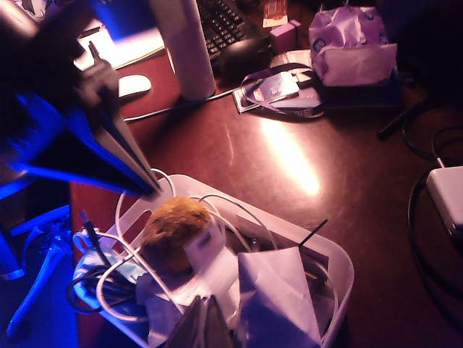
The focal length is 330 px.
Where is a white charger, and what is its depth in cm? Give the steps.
Pixel: (444, 183)
Edges: (444, 167), (444, 224)
Size in pixels = 224 − 167 = 57 px
Real size ≈ 6.6 cm
Depth = focal length × real size ÷ size in pixels = 330 × 6.6 ÷ 57 = 38.2 cm
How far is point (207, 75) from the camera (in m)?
0.567
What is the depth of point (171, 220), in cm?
29.8
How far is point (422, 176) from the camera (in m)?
0.407
